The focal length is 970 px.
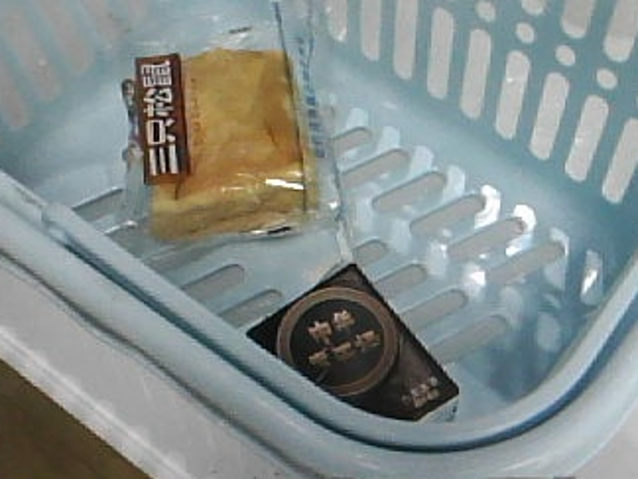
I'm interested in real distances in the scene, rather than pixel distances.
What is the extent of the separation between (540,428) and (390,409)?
6.51 inches

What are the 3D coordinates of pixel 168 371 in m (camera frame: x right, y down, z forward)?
(-0.035, 0.031, 0.232)

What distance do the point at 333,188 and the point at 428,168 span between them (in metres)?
0.068

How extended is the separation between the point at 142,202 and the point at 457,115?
14.7cm

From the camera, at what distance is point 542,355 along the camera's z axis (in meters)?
0.407

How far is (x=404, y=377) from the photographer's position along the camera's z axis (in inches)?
14.90

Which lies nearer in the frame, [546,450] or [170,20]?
[546,450]

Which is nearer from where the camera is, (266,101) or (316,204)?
(316,204)

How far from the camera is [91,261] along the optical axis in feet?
0.803

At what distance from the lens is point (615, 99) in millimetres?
375

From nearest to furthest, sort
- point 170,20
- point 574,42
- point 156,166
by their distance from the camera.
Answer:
1. point 574,42
2. point 156,166
3. point 170,20

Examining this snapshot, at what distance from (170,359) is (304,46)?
0.244m

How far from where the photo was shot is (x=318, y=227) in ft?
1.458

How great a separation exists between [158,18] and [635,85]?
24.0 centimetres

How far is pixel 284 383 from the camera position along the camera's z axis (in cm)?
22.2

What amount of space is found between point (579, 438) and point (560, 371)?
0.017m

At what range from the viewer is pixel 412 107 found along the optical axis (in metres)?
0.467

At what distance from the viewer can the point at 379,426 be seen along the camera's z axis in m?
0.213

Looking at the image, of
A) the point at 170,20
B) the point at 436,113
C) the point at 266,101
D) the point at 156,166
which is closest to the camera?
the point at 156,166

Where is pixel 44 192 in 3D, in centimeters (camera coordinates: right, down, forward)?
(-12.4, -2.1, 46.5)

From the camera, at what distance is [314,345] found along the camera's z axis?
38.7 centimetres

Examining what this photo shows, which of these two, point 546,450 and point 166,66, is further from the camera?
point 166,66

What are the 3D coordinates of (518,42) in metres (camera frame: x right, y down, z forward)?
(0.081, -0.080, 0.391)
